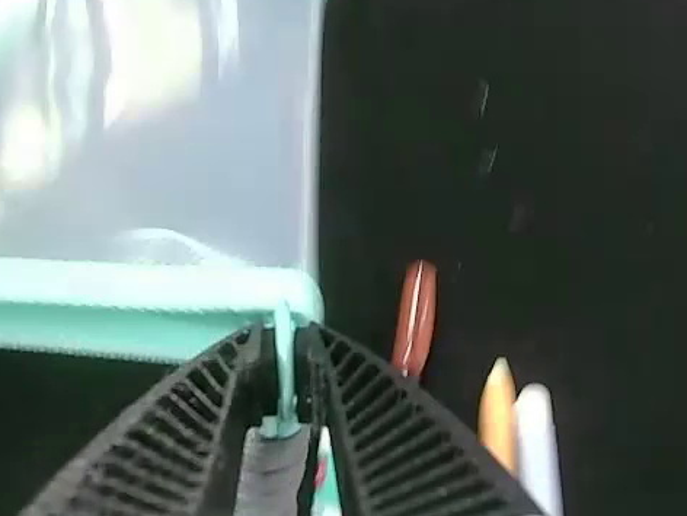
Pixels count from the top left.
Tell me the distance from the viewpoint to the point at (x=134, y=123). approximately 263mm
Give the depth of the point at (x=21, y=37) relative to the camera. approximately 272mm
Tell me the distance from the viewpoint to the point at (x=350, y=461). approximately 95mm
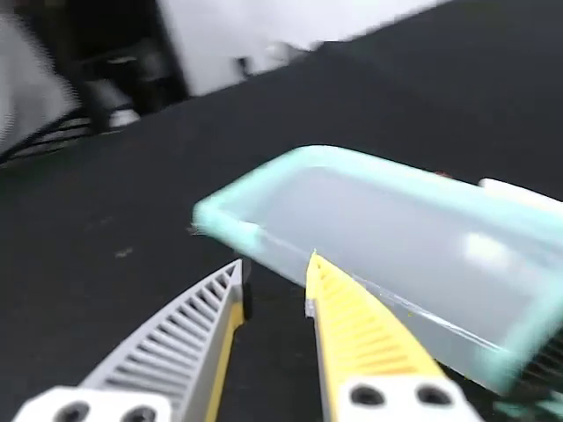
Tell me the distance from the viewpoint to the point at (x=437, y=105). approximately 383mm
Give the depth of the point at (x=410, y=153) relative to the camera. approximately 339mm
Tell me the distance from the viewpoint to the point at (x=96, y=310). approximately 270mm
